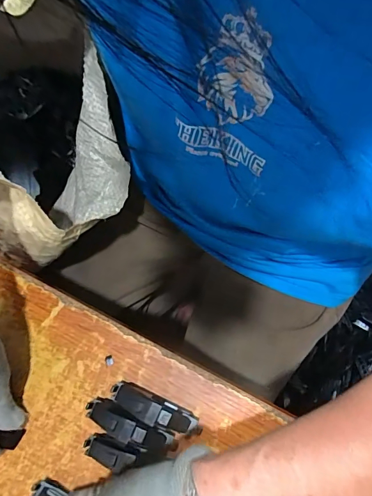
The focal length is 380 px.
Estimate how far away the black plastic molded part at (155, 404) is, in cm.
32.2
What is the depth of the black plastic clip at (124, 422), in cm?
31.8
